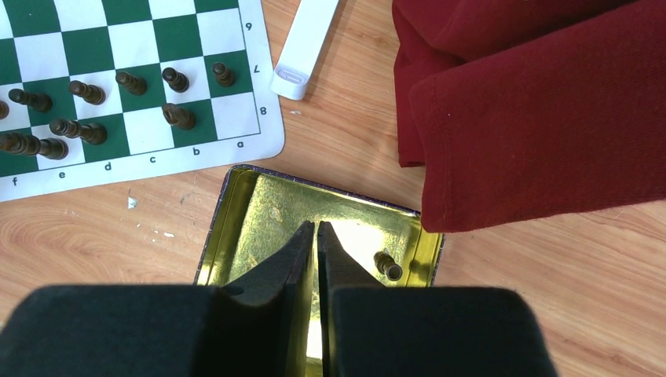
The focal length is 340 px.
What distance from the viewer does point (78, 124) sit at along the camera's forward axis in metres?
0.249

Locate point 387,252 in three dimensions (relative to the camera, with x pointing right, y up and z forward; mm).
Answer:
(52, -59, 303)

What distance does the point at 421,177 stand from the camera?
306 millimetres

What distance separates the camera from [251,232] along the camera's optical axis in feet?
0.962

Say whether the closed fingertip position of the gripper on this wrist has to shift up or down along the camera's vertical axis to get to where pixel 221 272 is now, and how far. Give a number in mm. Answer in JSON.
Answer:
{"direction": "down", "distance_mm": 53}

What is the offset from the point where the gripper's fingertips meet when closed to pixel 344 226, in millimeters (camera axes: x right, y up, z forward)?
(19, -16, 151)

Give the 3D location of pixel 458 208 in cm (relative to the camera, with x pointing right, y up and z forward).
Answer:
(5.9, -1.0, 15.4)

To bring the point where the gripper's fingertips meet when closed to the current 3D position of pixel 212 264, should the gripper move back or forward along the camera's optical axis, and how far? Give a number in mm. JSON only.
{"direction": "forward", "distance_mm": 118}

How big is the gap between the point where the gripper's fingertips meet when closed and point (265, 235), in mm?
155

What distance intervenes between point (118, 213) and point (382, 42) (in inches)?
10.77

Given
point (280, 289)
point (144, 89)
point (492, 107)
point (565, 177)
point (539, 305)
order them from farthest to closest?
point (539, 305), point (144, 89), point (492, 107), point (565, 177), point (280, 289)

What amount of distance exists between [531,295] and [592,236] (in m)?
0.084

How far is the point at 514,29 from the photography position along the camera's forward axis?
0.154 meters

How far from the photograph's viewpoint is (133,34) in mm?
284

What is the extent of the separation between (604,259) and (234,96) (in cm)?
37.8

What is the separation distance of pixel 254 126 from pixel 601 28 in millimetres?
245

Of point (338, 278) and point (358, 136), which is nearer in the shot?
point (338, 278)

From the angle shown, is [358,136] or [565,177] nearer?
[565,177]

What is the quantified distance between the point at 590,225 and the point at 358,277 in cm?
33.9

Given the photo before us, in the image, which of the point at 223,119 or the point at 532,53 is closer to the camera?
the point at 532,53

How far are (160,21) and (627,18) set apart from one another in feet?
1.026

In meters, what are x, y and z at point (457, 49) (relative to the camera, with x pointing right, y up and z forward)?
(0.078, 0.084, 0.205)

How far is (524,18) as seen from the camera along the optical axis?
145 mm

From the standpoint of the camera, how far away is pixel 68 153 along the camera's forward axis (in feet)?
0.917

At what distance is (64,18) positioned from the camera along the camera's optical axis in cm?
27.9

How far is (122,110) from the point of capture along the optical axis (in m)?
0.283

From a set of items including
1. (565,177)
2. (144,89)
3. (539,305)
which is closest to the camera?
(565,177)
